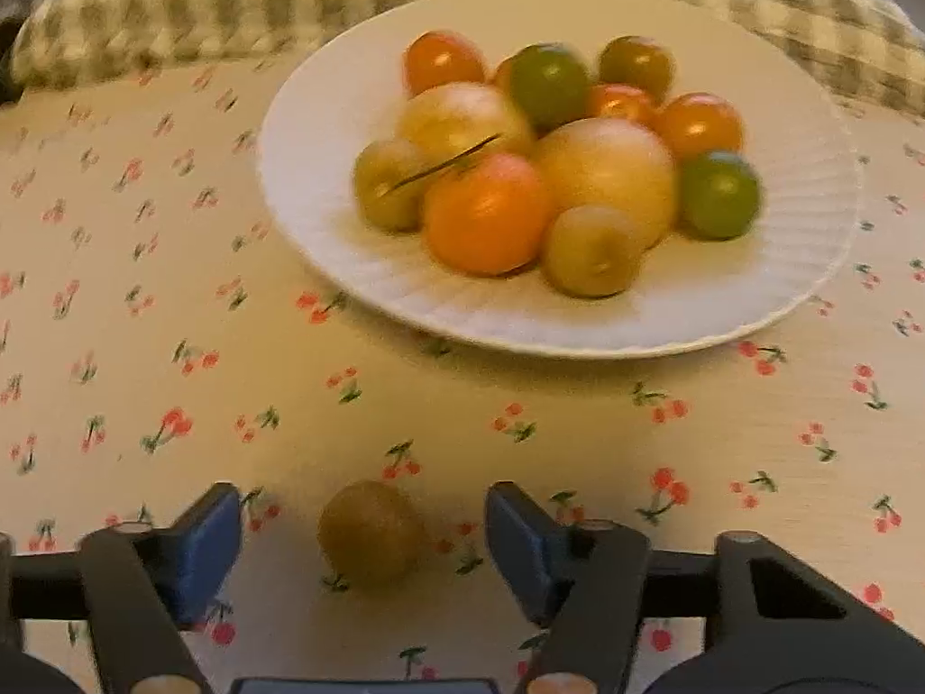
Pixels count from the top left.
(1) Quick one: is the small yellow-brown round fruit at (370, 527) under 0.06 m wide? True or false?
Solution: True.
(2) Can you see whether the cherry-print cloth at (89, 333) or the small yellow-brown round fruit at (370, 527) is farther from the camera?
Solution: The cherry-print cloth.
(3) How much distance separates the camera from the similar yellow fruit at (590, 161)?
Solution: 185 mm.
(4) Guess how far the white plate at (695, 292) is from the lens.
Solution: 171 mm.
